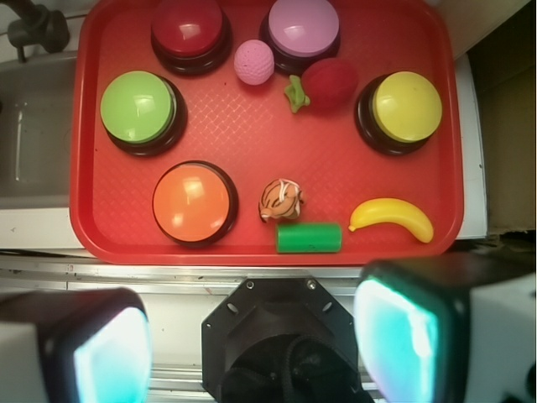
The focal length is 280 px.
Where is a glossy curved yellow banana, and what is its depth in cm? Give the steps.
Location: (392, 217)
Edge pixels: (353, 211), (431, 224)
Apparent size = sqrt((431 - 353)^2 + (224 - 211)^2) = 79 px
True size ≈ 8.1 cm
Depth = focal length * true size / apparent size = 280 * 8.1 / 79 = 28.7 cm
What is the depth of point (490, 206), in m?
0.297
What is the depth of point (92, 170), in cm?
29.0
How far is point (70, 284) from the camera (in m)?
0.284
